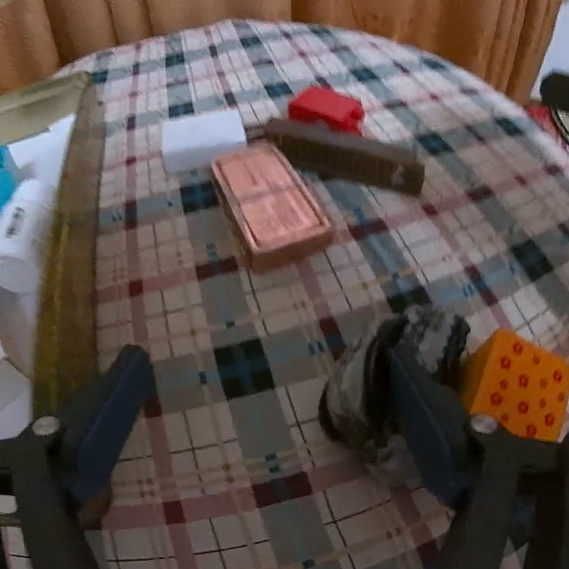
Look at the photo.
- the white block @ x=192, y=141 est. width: 0.05m
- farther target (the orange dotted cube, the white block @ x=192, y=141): the white block
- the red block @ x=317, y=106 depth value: 0.21m
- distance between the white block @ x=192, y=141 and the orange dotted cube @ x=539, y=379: 0.21m
